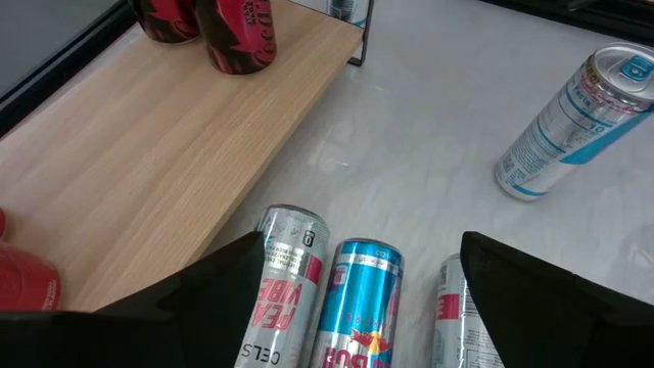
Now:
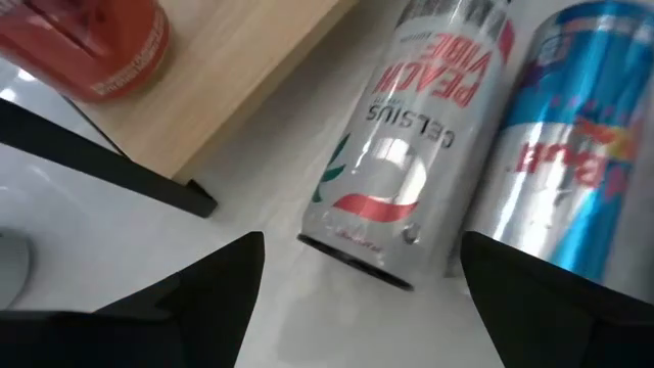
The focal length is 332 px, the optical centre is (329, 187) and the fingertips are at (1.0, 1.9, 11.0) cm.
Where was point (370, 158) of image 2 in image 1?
out of view
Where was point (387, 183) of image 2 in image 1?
out of view
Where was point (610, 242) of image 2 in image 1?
out of view
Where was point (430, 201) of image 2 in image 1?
out of view
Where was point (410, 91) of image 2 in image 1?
[249, 327]
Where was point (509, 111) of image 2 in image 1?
[322, 316]
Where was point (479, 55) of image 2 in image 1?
[293, 289]
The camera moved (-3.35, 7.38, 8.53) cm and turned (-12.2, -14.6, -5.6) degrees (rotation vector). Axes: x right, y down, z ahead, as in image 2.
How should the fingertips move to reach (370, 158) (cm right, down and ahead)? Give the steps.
In image 1: out of view, so can't triangulate
Depth ≈ 12.3 cm
Right of the camera = (x - centre x) · depth / focal length = (370 - 329) · 12.3 / 332 = 1.5 cm
Down from the camera = (y - centre y) · depth / focal length = (158 - 187) · 12.3 / 332 = -1.1 cm
From the fingertips = (right, down, depth) - fingertips = (1.5, -1.1, 12.3) - (1.0, 1.9, 11.0) = (0.5, -3.0, 1.3) cm
Would closing now pinch that exact spot? no
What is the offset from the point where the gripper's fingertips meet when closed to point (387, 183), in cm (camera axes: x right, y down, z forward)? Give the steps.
In image 1: out of view, so can't triangulate
Depth ≈ 11.7 cm
Right of the camera = (x - centre x) · depth / focal length = (387 - 329) · 11.7 / 332 = 2.0 cm
Down from the camera = (y - centre y) · depth / focal length = (183 - 187) · 11.7 / 332 = -0.1 cm
From the fingertips = (right, down, depth) - fingertips = (2.0, -0.1, 11.7) - (1.0, 1.9, 11.0) = (1.0, -2.0, 0.7) cm
Would closing now pinch that exact spot? maybe
